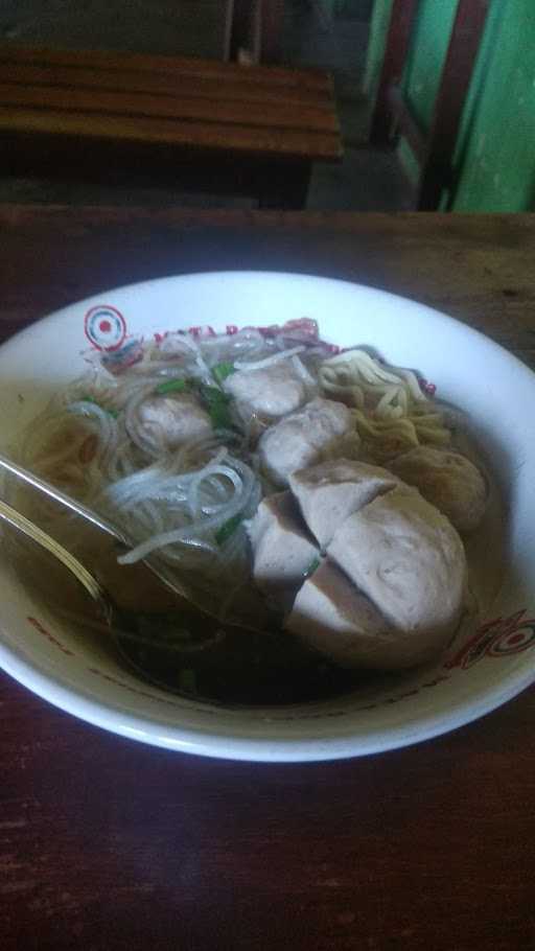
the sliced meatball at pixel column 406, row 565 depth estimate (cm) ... 40.4
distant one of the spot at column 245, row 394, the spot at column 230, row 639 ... spot at column 245, row 394
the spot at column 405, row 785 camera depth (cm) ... 40.4
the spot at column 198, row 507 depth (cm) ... 49.5
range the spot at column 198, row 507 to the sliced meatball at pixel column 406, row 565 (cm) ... 12.1
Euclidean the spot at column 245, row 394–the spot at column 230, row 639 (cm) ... 12.2
